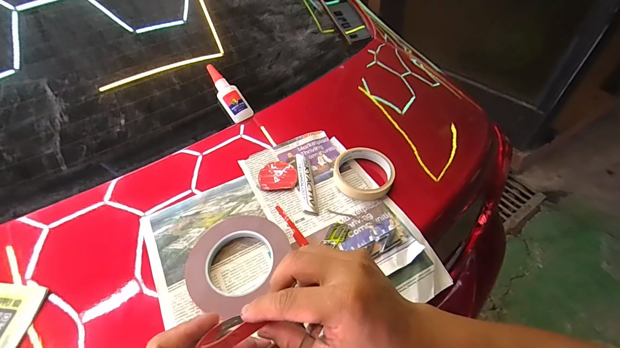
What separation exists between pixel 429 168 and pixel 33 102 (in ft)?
4.13

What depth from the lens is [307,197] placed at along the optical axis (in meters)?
0.42

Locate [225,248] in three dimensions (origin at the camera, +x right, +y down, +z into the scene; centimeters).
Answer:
(-10.9, 9.7, 38.1)

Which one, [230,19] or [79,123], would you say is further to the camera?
[230,19]

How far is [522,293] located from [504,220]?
42.1 centimetres

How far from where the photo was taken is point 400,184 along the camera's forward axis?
145.3cm

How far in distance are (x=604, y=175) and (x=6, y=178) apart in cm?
301.6

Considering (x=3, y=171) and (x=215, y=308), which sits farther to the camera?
(x=3, y=171)

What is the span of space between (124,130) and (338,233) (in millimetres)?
381

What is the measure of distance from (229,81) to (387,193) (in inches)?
13.46

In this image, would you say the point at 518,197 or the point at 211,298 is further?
the point at 518,197

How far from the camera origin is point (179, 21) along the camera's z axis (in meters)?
0.56

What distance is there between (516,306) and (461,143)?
0.90 m

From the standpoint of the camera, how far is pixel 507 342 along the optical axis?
254 mm

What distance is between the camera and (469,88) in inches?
81.35

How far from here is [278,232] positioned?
1.223ft

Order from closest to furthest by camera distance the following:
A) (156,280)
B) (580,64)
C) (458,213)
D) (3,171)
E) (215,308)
1. (215,308)
2. (156,280)
3. (3,171)
4. (458,213)
5. (580,64)

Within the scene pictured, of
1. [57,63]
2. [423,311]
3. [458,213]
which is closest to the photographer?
[423,311]

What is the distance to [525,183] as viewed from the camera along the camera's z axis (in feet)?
6.28

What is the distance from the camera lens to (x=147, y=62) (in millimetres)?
518

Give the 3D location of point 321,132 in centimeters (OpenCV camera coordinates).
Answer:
(2.0, -7.0, 50.2)

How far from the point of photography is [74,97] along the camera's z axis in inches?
18.77

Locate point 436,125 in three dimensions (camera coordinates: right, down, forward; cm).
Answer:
(49.3, -18.8, 114.4)
